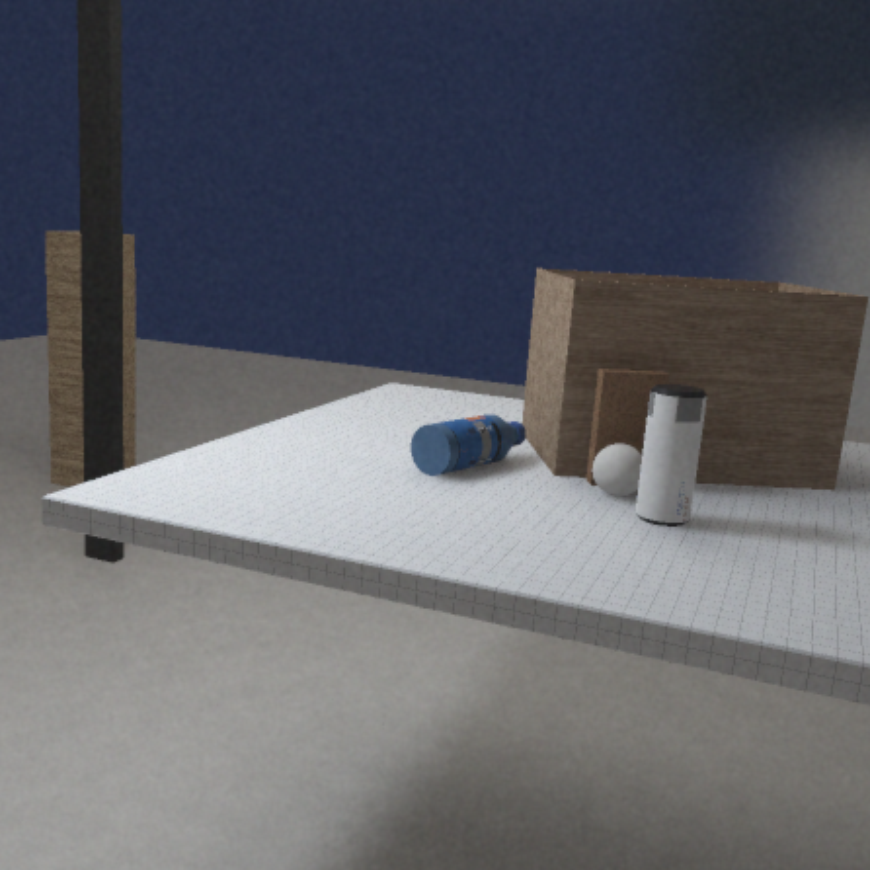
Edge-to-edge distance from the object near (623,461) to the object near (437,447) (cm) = 11.9 centimeters
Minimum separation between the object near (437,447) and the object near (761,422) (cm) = 2.2 centimeters
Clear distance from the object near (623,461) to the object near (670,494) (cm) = 3.3 centimeters
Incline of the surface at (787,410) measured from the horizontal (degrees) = 90 degrees
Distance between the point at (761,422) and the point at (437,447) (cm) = 37.5 centimeters
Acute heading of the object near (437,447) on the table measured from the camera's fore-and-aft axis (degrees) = 39 degrees
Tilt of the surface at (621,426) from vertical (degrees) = 0 degrees
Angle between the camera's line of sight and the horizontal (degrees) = 12 degrees
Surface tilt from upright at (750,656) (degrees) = 0 degrees
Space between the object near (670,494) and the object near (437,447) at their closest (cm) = 19.7 centimeters
